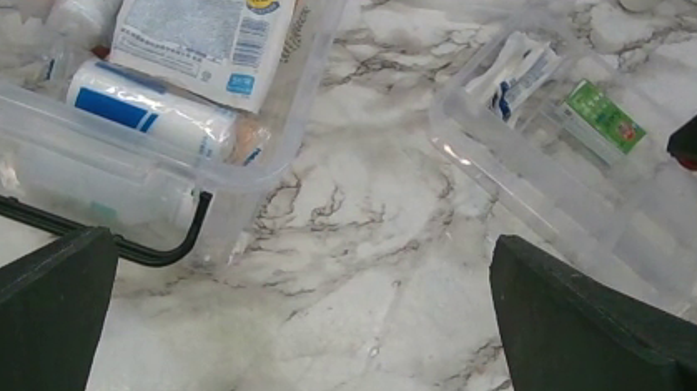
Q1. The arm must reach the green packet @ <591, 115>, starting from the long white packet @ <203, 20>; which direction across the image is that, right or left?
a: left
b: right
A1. b

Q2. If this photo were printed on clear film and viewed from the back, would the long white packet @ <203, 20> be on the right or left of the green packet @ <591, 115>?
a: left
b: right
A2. b

